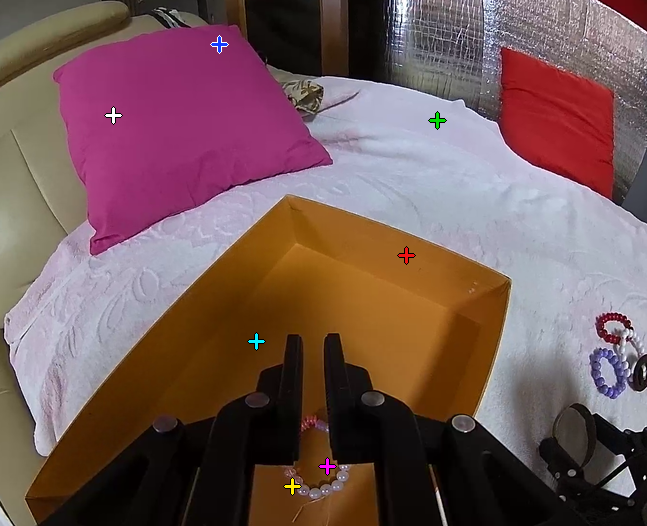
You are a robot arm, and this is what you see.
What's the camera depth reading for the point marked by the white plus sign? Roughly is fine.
11 inches

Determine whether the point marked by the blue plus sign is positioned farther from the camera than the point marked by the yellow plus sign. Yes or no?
yes

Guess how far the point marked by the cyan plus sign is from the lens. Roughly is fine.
9 inches

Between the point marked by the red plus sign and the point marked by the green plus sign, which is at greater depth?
the point marked by the green plus sign

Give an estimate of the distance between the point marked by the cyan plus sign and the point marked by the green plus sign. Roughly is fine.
21 inches

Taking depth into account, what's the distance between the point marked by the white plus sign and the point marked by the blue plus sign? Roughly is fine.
9 inches

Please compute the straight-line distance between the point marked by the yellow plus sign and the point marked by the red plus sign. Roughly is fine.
7 inches

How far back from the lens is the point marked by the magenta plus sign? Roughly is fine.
6 inches

